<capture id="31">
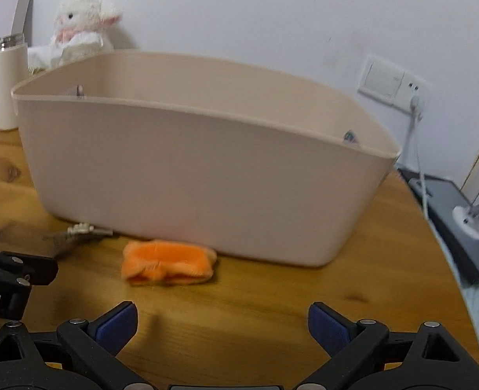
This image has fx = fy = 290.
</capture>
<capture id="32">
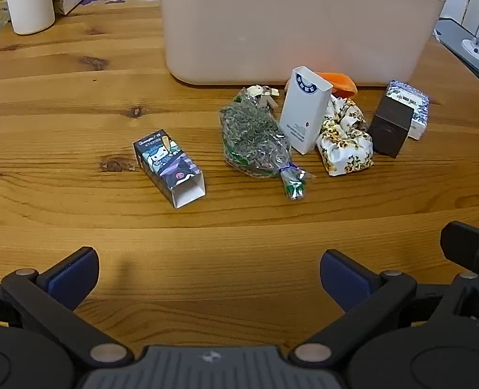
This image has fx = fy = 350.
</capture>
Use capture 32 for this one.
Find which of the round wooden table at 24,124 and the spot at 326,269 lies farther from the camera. the round wooden table at 24,124
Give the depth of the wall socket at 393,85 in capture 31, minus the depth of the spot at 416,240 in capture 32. 0.317 meters
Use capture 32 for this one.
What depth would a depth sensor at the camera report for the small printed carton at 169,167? 0.212 meters
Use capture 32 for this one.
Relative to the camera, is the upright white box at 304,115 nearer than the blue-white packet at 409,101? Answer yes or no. yes
